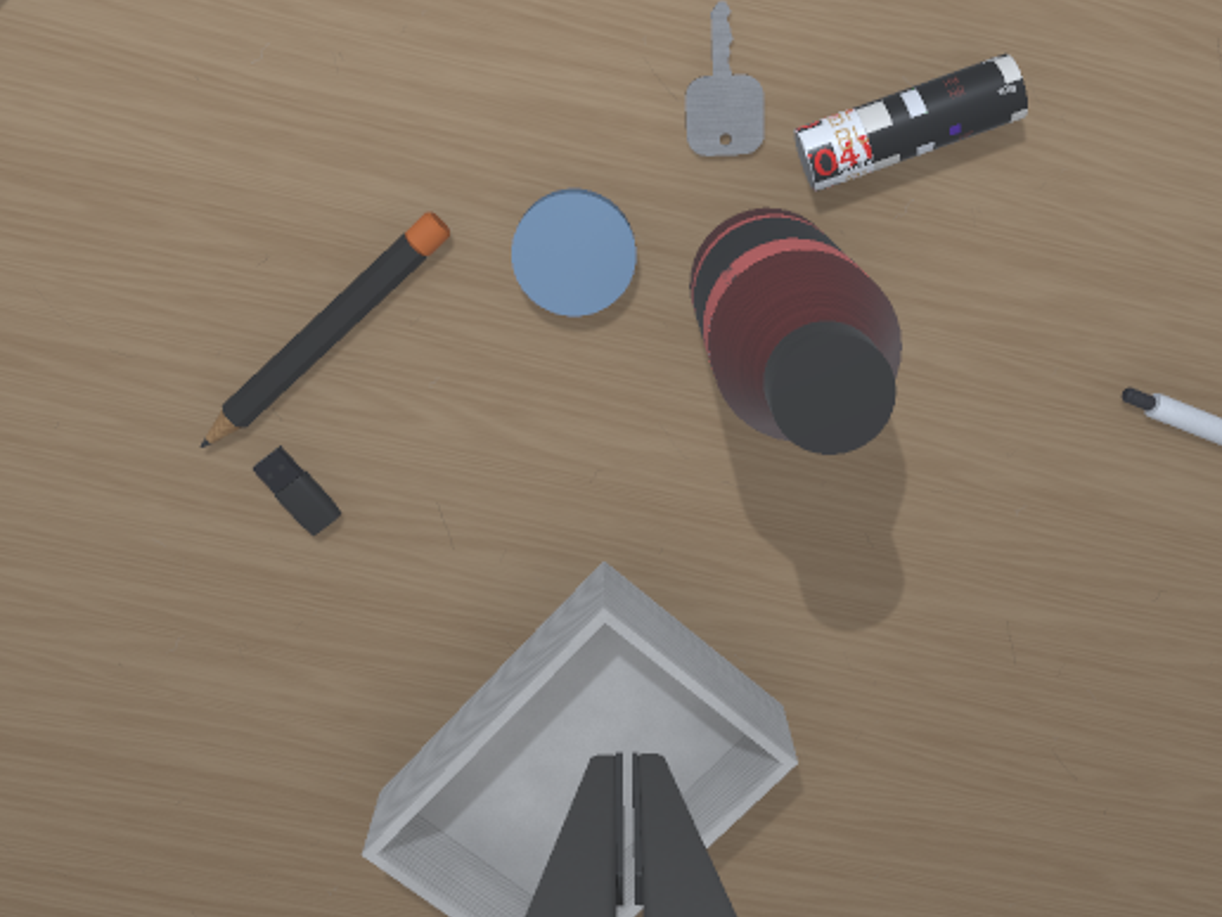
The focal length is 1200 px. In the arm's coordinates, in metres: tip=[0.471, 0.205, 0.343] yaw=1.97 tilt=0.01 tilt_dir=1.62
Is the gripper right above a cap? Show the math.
Cap: at (574, 252)
Spot straight below the gripper: (612, 288)
Offset right in the picture ~ -0.012 m
Offset up in the picture ~ 0.012 m
Picture right, in the arm's axes = (cos(yaw), sin(yaw)) = (cos(1.97), sin(1.97)) = (-0.389, 0.921)
Picture up, in the arm's axes = (-sin(yaw), cos(yaw)) = (-0.921, -0.389)
Move = offset right * picture right + offset up * picture up = -0.012 * (-0.389, 0.921) + 0.012 * (-0.921, -0.389) = (-0.006, -0.016) m
New position = tip + move = (0.471, 0.205) + (-0.006, -0.016) = (0.465, 0.189) m
Length of the move = sqrt((-0.006)**2 + (-0.016)**2) = 0.017 m
Lined up (within 0.02 m)? 0.017 < 0.02, so yes
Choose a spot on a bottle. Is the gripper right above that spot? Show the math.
Bottle: at (796, 332)
Spot straight below the gripper: (612, 288)
Offset right in the picture ~ 0.044 m
Offset up in the picture ~ 0.011 m (measured parallel to the ground, though from here the point appears below the landing spot)
Picture right, in the arm's axes = (cos(yaw), sin(yaw)) = (cos(1.97), sin(1.97)) = (-0.389, 0.921)
Picture up, in the arm's axes = (-sin(yaw), cos(yaw)) = (-0.921, -0.389)
Move = offset right * picture right + offset up * picture up = 0.044 * (-0.389, 0.921) + 0.011 * (-0.921, -0.389) = (-0.027, 0.036) m
New position = tip + move = (0.471, 0.205) + (-0.027, 0.036) = (0.444, 0.241) m
Length of the move = sqrt((-0.027)**2 + 0.036**2) = 0.045 m
Lined up (within 0.02 m)? 0.045 >= 0.02, so no
